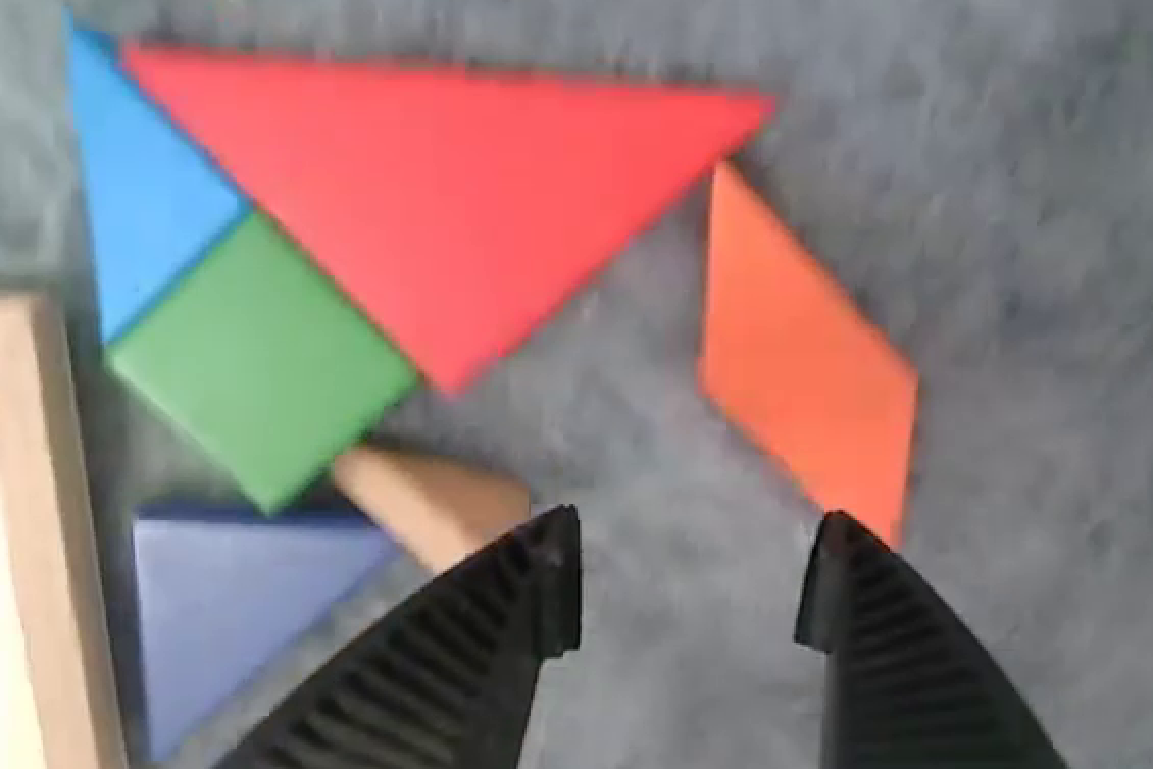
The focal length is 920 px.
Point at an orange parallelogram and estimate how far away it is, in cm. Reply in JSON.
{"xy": [811, 370], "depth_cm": 15.8}
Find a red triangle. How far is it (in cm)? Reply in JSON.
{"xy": [447, 186], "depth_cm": 14.8}
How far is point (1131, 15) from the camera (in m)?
0.15
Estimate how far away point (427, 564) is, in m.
0.16
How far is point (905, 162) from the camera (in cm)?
15.5
